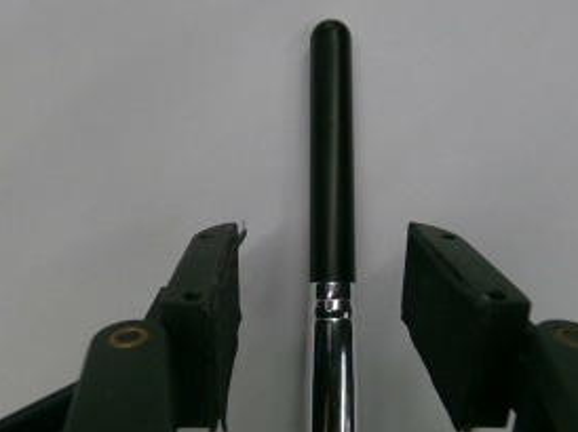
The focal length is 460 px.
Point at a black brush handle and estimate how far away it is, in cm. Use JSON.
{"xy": [332, 38], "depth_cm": 11.4}
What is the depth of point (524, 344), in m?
0.069
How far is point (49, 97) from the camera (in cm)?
13.6
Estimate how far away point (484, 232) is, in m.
0.126
